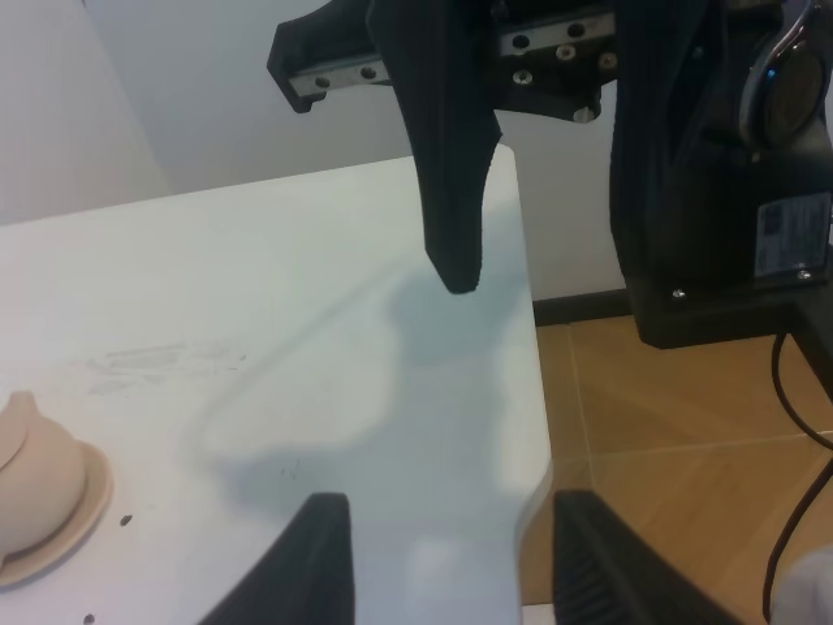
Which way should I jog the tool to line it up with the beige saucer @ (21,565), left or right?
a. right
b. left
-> b. left
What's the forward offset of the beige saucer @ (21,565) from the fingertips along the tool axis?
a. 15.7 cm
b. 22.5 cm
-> b. 22.5 cm
